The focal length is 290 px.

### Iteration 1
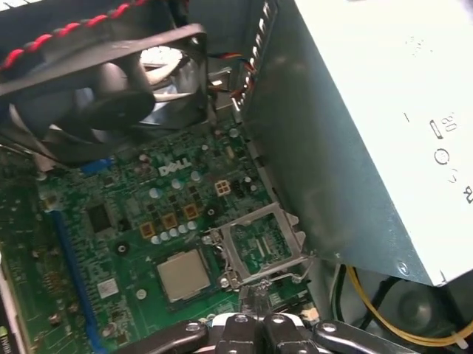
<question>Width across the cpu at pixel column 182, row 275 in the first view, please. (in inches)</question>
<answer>about 1.4 inches</answer>

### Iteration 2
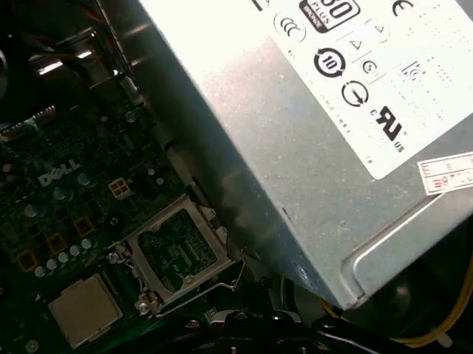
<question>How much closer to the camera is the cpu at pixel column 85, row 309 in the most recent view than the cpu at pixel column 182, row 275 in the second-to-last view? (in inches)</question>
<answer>2.1 inches</answer>
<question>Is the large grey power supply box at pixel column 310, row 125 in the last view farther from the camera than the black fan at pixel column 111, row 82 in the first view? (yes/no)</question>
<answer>no</answer>
